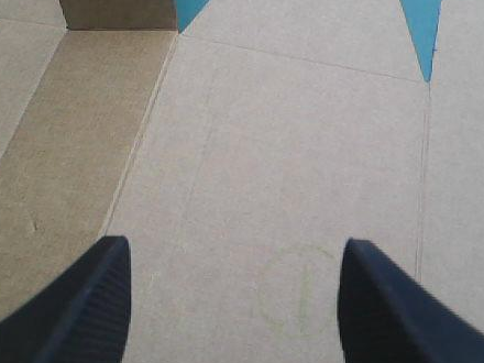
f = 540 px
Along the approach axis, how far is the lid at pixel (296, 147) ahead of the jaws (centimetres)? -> 23.3
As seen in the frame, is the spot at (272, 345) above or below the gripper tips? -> below
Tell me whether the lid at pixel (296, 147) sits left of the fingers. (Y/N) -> N
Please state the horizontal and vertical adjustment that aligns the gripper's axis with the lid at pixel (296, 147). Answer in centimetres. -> right 4.3; down 6.4
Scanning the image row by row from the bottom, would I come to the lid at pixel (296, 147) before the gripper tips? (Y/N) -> N
